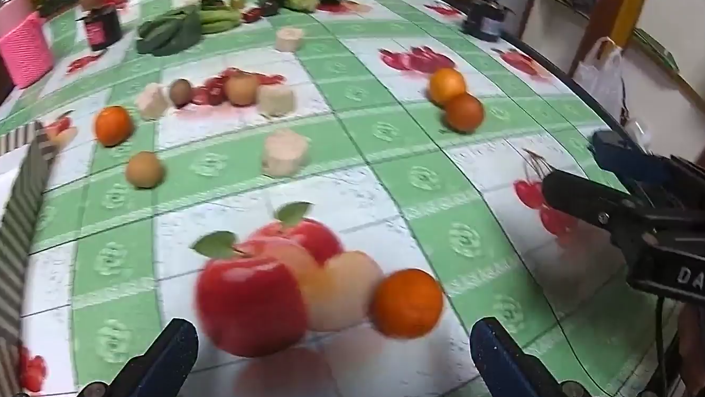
required jaw opening for the small orange seen at (406, 308): 1.3 in
